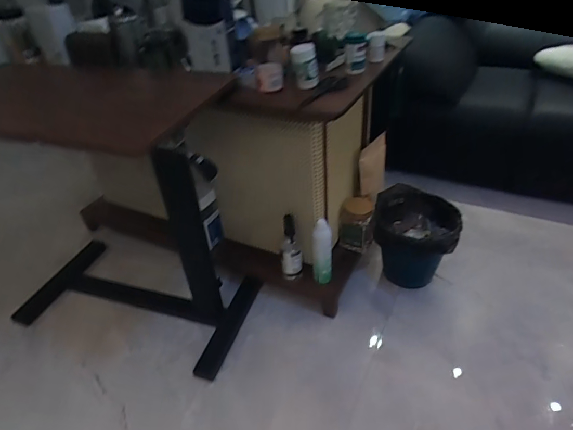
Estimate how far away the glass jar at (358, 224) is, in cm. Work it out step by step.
Endpoints: (358, 196), (354, 251)
True size ≈ 19.2 cm
Size in pixels = sqrt((358 - 354)^2 + (251 - 196)^2) = 55 px
Focal length ≈ 390 px
Depth = focal length * true size / size in pixels = 390 * 19.2 / 55 = 136.1 cm
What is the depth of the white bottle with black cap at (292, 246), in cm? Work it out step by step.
Endpoints: (292, 214), (291, 279)
True size ≈ 20.7 cm
Size in pixels = sqrt((292 - 291)^2 + (279 - 214)^2) = 65 px
Depth = focal length * true size / size in pixels = 390 * 20.7 / 65 = 124.2 cm
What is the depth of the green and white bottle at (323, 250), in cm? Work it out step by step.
Endpoints: (321, 218), (323, 284)
True size ≈ 20.5 cm
Size in pixels = sqrt((323 - 321)^2 + (284 - 218)^2) = 66 px
Depth = focal length * true size / size in pixels = 390 * 20.5 / 66 = 121.1 cm
